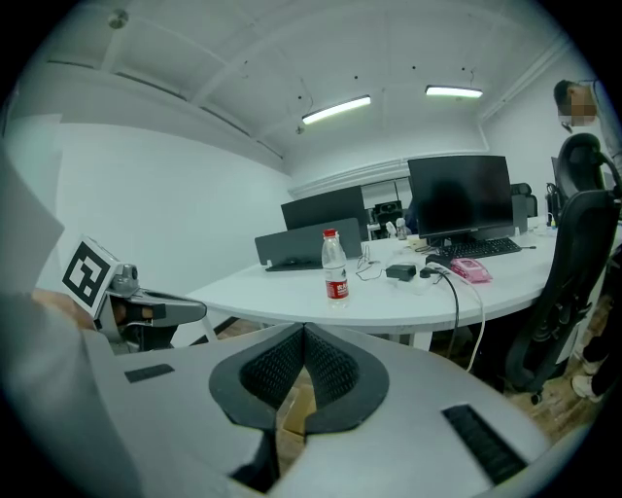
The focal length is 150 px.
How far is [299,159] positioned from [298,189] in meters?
0.820

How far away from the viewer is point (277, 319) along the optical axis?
1.467 feet

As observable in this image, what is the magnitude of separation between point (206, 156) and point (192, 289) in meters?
1.727

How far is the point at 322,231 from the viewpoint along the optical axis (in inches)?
36.01

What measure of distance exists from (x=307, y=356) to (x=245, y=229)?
2222mm

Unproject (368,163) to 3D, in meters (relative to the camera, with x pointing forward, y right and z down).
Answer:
(2.805, 1.295, -1.864)

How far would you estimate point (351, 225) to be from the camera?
0.840 meters

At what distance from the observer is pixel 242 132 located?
2257 millimetres

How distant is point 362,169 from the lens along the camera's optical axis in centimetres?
290.7

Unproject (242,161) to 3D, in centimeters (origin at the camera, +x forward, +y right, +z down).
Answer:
(218.4, -115.4, -150.9)

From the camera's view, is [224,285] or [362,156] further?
[362,156]

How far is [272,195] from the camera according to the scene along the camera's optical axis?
9.177 ft

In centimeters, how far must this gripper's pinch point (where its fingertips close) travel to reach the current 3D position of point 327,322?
31.1

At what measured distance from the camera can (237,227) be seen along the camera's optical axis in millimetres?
1947

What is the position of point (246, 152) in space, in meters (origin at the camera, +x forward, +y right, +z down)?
(2.304, -1.168, -1.801)

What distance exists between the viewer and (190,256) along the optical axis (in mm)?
1299

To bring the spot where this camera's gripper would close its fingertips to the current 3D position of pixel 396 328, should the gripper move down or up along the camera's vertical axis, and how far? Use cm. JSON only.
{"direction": "down", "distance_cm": 14.7}

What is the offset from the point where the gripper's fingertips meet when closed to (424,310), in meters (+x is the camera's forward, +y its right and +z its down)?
(0.185, 0.290, 0.099)

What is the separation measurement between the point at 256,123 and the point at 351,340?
3.679m

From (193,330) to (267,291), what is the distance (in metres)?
1.332

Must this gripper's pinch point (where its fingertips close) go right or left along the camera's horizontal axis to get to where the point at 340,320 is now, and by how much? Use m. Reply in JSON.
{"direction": "right", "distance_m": 0.089}

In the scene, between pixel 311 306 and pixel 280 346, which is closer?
pixel 280 346

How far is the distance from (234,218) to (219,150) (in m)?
1.111

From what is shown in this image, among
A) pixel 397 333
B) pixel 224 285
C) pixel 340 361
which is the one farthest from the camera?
pixel 224 285

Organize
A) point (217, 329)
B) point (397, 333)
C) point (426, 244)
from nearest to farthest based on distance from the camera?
point (397, 333), point (426, 244), point (217, 329)

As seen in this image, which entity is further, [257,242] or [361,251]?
[257,242]

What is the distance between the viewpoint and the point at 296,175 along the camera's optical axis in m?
3.524
